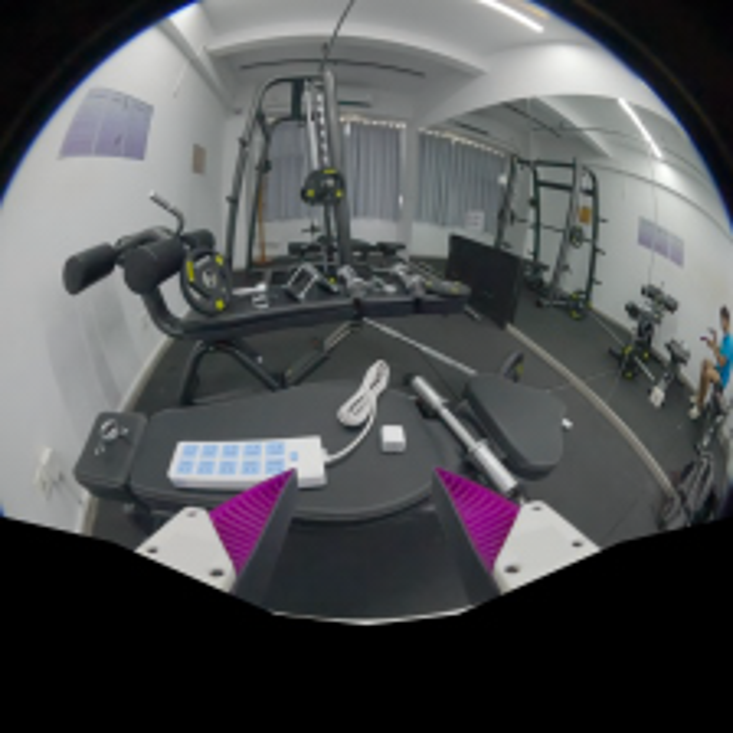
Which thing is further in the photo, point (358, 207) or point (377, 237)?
point (377, 237)

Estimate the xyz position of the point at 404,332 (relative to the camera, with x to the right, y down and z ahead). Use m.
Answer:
(0.289, -0.259, 2.210)

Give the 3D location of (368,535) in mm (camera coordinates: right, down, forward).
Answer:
(4, 582, 860)

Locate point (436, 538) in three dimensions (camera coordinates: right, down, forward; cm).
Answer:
(24.5, 60.7, 85.1)

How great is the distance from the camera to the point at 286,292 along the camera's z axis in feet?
3.550

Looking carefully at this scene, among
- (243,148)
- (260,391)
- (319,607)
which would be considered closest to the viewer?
(319,607)

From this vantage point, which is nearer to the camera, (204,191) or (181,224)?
(181,224)

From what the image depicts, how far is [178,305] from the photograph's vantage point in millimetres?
2012

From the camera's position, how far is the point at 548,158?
336.3 centimetres

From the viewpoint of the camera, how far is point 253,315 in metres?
0.910

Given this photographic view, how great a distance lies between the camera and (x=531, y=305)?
3129 mm

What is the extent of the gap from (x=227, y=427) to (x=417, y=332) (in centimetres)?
184.7

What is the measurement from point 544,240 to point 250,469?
5417mm

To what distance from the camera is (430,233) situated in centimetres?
459.4

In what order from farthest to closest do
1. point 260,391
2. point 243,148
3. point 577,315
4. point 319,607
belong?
point 577,315, point 243,148, point 260,391, point 319,607

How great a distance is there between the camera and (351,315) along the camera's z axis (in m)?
1.053

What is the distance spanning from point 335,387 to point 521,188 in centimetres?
524.0

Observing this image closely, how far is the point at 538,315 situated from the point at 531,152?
3.970 m

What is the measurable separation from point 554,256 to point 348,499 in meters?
5.143

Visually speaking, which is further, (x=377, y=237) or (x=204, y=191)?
(x=377, y=237)

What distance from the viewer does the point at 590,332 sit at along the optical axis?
2.631 metres

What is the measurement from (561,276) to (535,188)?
1971mm

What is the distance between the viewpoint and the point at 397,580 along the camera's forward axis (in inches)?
28.07
